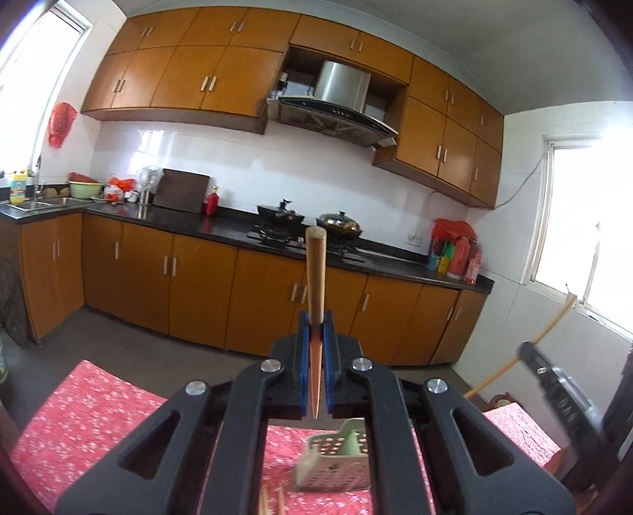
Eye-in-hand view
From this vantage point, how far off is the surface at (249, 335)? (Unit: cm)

140.2

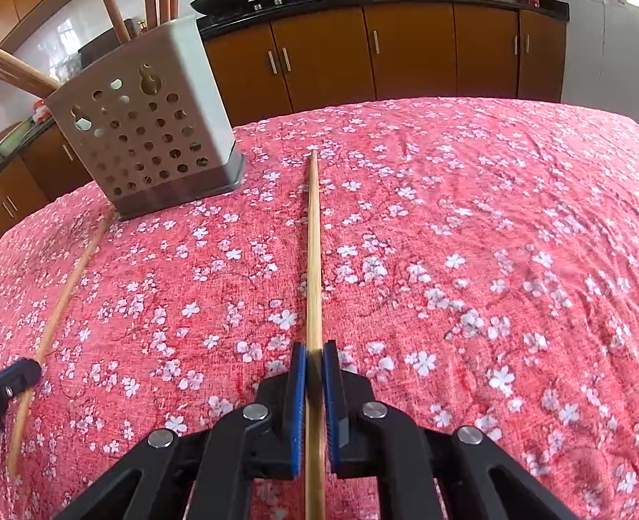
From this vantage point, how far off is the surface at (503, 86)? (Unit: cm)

119.8

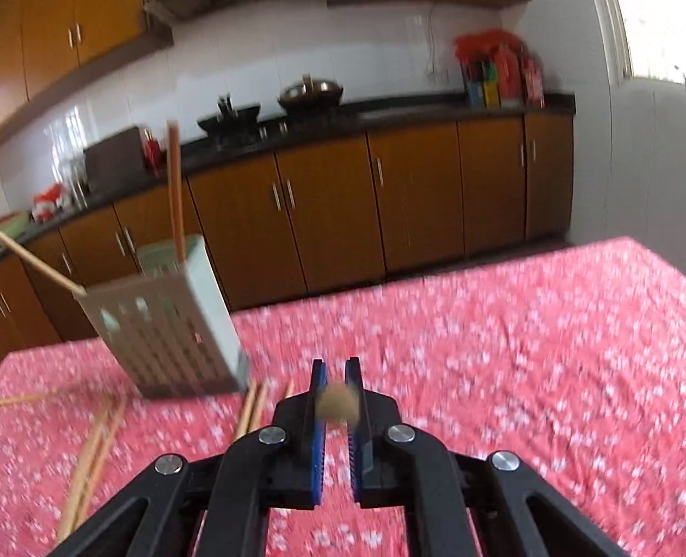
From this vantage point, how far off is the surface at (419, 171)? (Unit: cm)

139.8

